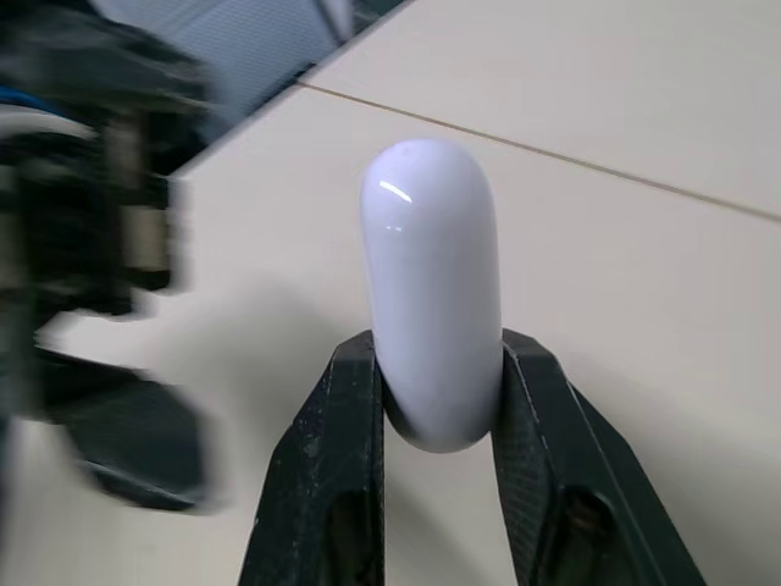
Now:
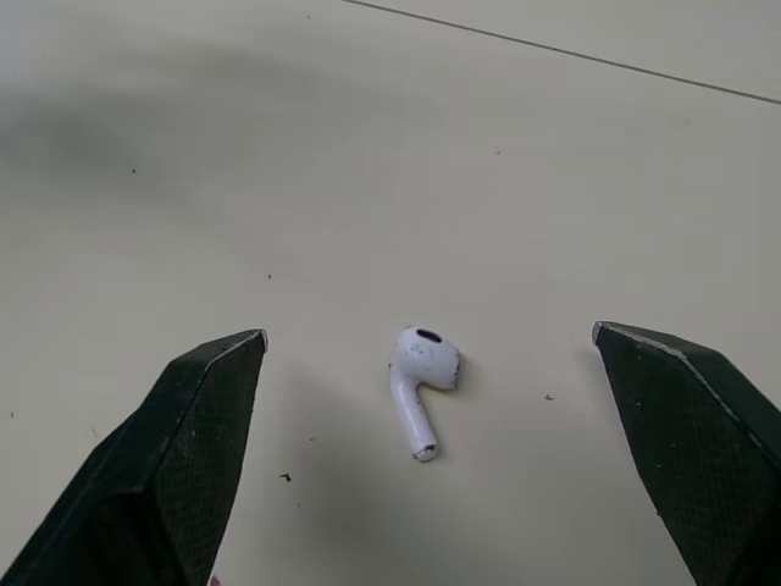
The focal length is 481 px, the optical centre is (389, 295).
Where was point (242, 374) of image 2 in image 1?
on the gripper
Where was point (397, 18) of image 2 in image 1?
[731, 214]
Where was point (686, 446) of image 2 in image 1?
on the gripper
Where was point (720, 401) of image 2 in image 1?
on the gripper
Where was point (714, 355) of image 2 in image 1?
on the gripper
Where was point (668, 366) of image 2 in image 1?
on the gripper
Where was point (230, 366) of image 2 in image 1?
on the gripper
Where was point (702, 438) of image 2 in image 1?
on the gripper
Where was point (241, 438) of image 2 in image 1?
on the gripper
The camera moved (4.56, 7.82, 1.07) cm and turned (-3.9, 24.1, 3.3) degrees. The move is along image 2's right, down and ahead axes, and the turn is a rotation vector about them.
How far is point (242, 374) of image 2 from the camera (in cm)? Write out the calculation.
In image 1: it moves with the camera, so can't triangulate
Estimated depth ~ 8.9 cm
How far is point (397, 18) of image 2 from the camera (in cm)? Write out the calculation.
In image 1: (731, 214)
Lens distortion: small
Without the rotation = (731, 214) rotated by (3.9, -24.1, -3.3) degrees = (483, 185)
Disparity in y = 185 - 18 = 167 px
Pixels from centre = 185 - 295 = -110 px
Depth = (focal length * move down - pixels from centre * move ahead) / disparity = (481 * 7.82 - (-110) * 1.07) / 167 = (3761.42 - (-117.7)) / 167 = 3879.12 / 167 = 23.2 cm
